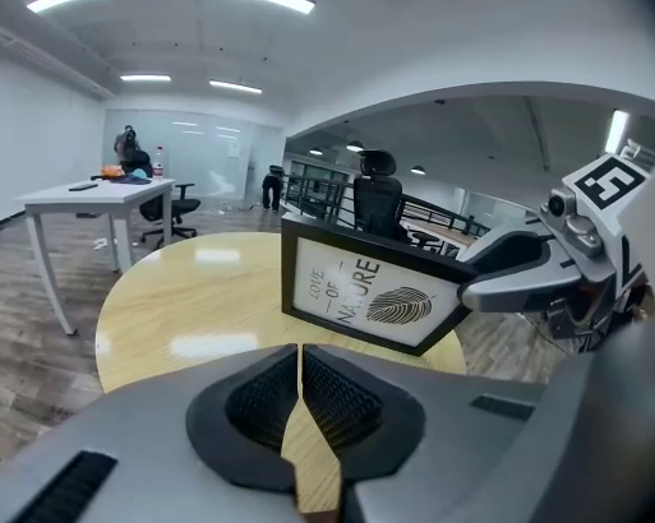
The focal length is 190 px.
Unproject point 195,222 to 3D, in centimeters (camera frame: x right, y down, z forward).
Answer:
(-209.9, -61.9, 262.0)

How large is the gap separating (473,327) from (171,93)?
7984mm

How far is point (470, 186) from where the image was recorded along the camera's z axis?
228.68 inches

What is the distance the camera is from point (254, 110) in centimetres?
451.6

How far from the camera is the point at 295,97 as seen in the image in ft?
15.503

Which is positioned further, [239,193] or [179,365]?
[239,193]

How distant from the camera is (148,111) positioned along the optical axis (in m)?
3.006

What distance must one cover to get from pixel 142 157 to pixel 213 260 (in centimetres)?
241.9

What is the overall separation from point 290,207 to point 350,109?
3.235 metres

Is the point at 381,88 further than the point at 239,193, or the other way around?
the point at 239,193

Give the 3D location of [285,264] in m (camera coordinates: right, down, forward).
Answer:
(-0.050, 0.004, 0.226)

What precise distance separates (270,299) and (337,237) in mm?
168

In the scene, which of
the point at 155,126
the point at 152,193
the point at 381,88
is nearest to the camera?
the point at 152,193

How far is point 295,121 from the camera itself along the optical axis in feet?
15.612

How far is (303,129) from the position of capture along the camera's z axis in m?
4.285

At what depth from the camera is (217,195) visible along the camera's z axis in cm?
506.1

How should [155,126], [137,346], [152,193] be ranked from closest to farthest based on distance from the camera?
[137,346] < [152,193] < [155,126]

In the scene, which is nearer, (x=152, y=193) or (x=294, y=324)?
(x=294, y=324)

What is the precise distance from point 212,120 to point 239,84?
155.4cm

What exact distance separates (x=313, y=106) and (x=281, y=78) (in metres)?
1.562

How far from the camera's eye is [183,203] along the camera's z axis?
5.623 ft

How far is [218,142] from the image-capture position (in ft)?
14.595

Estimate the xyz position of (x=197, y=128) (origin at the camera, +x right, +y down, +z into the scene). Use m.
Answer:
(-3.573, -3.795, 3.960)
